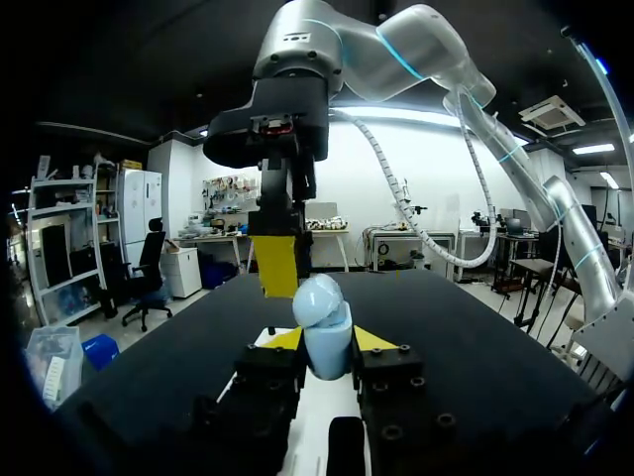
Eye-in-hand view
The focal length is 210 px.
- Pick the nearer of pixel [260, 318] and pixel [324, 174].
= pixel [260, 318]
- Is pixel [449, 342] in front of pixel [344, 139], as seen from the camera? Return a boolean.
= True
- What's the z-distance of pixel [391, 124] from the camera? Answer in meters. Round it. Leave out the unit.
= 2.9
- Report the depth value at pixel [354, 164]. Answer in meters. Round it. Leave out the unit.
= 3.0
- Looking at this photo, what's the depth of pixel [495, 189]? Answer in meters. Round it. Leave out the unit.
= 2.8
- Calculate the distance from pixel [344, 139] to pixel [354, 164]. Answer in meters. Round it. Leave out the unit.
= 0.5
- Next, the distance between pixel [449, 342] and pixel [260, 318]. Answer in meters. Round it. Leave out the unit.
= 0.3
